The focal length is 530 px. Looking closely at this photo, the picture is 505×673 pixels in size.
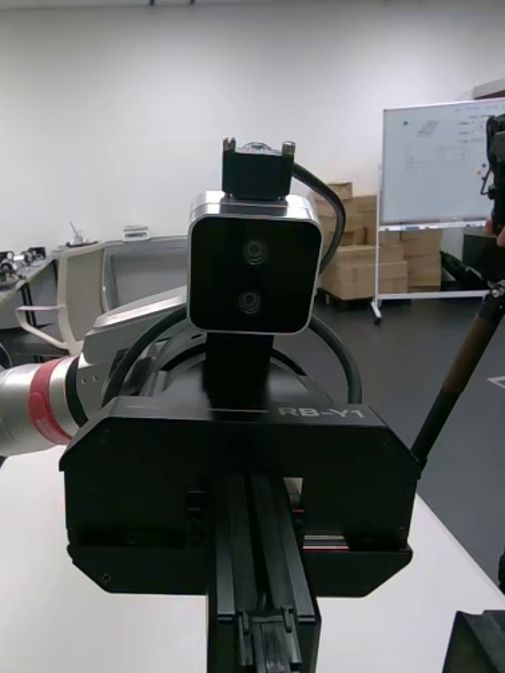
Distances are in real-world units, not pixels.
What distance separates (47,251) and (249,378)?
5196 mm

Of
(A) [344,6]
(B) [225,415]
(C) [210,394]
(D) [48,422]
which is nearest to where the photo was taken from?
(B) [225,415]

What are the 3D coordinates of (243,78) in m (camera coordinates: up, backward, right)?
(2.391, -5.012, -0.086)

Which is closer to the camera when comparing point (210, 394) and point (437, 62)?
point (210, 394)

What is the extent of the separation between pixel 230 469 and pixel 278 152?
100 millimetres

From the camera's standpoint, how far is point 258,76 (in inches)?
198.07

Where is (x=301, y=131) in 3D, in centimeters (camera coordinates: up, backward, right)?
(194.9, -516.6, 45.9)

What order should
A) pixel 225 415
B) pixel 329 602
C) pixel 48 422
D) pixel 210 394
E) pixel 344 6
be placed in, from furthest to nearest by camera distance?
pixel 344 6
pixel 329 602
pixel 48 422
pixel 210 394
pixel 225 415

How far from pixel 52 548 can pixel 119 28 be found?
5.144m

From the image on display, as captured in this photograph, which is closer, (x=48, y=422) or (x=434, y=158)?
(x=48, y=422)

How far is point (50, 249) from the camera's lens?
4942 millimetres

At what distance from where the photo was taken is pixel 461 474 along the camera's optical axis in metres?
2.414

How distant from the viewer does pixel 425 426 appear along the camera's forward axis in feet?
3.966

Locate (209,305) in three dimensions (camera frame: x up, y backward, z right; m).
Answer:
(0.010, -0.172, -0.014)

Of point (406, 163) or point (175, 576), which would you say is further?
point (406, 163)

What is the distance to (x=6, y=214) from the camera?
485.5cm

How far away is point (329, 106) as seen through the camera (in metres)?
5.173

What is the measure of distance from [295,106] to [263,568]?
5.484 metres

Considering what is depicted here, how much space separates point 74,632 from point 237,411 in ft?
1.883

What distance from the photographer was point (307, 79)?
5107mm

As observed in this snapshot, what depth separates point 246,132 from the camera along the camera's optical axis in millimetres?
5088

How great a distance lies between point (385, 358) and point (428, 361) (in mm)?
301

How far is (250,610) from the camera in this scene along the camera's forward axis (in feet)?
0.361
